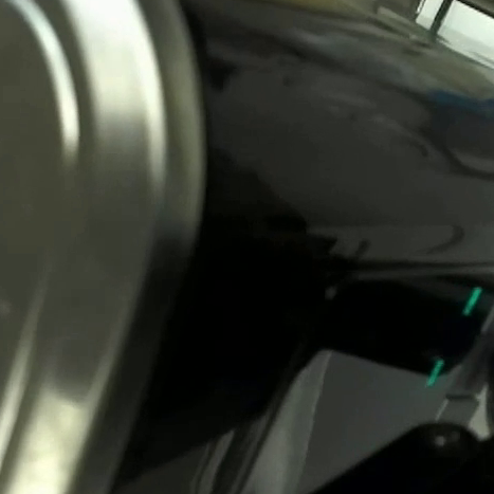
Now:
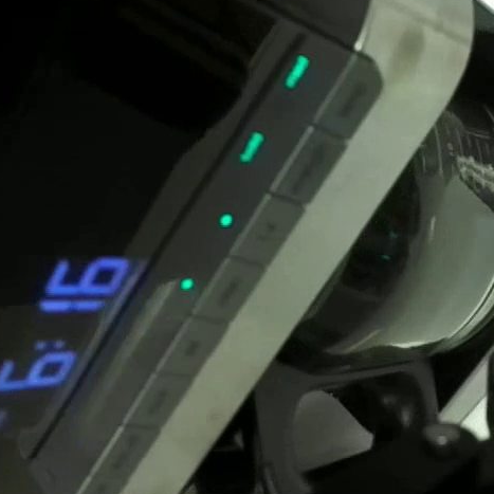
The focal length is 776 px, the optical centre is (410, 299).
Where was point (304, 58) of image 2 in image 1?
[477, 288]
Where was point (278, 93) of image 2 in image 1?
[457, 323]
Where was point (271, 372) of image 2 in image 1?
out of view
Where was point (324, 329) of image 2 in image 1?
hidden
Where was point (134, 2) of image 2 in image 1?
[350, 314]
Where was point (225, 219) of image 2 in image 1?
hidden
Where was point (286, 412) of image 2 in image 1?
out of view
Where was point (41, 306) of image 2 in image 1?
out of view
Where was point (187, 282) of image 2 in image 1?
hidden
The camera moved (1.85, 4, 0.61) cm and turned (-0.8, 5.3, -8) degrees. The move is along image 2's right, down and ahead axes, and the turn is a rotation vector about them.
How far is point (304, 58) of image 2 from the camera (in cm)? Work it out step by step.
Match in image 1: (477, 288)
Lens distortion: small
Without the rotation = (477, 288) rotated by (0.8, -5.3, 8) degrees = (407, 282)
Shift in y = 282 - 58 = 224 px
Pixels from centre = 282 - 299 = -17 px
Depth = (focal length * move down - pixels from centre * move ahead) / shift = (776 * 4 - (-17) * 0.61) / 224 = (3104 - (-10.37)) / 224 = 3114.37 / 224 = 13.9 cm
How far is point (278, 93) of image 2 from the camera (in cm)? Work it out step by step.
Match in image 1: (457, 323)
Lens distortion: small
Without the rotation = (457, 323) rotated by (0.8, -5.3, 8) degrees = (382, 313)
Shift in y = 313 - 93 = 220 px
Pixels from centre = 313 - 299 = 14 px
Depth = (focal length * move down - pixels from centre * move ahead) / shift = (776 * 4 - 14 * 0.61) / 220 = (3104 - 8.54) / 220 = 3095.46 / 220 = 14.1 cm
